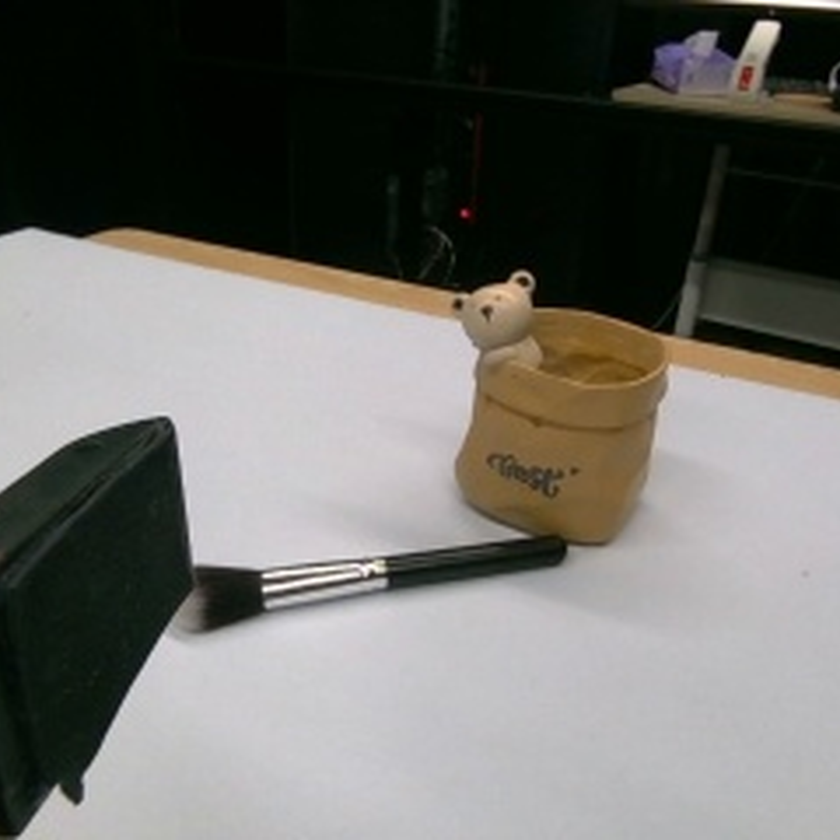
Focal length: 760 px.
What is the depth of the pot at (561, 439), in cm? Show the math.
True size ~ 7.2 cm
Edge pixels: (476, 391), (653, 431)
Size in pixels = sqrt((653 - 476)**2 + (431 - 391)**2) = 181 px
Depth = focal length * true size / size in pixels = 760 * 7.2 / 181 = 30.2 cm
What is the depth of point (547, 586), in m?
0.299
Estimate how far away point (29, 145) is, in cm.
135.7
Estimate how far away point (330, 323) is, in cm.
51.8
